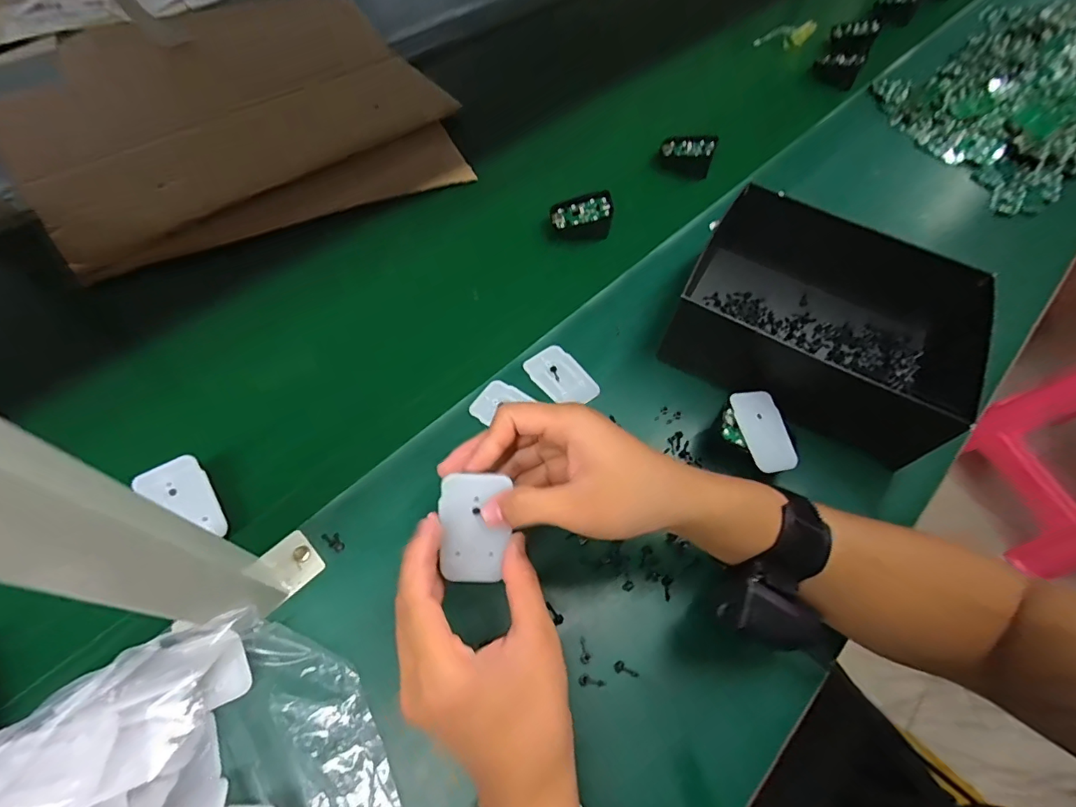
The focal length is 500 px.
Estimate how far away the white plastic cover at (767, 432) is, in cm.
40.8
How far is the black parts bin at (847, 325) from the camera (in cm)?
45.9
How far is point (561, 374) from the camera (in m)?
0.461
